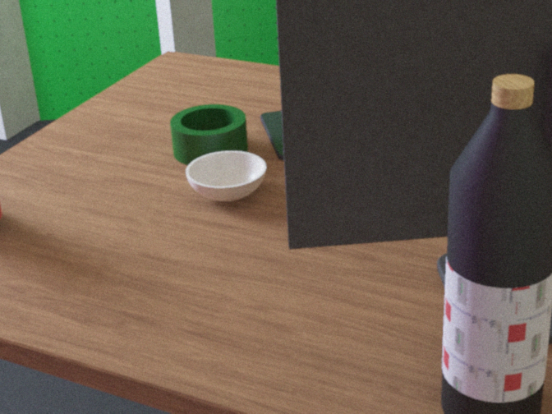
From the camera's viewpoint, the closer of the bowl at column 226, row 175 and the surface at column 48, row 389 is the bowl at column 226, row 175.
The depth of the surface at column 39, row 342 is 40 inches.
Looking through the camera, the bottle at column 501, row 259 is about 30 inches away.
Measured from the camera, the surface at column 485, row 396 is 33 inches away.
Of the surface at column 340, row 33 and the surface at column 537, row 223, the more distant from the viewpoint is the surface at column 340, row 33.
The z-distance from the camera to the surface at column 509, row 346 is 32 inches.
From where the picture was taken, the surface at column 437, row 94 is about 36 inches away.
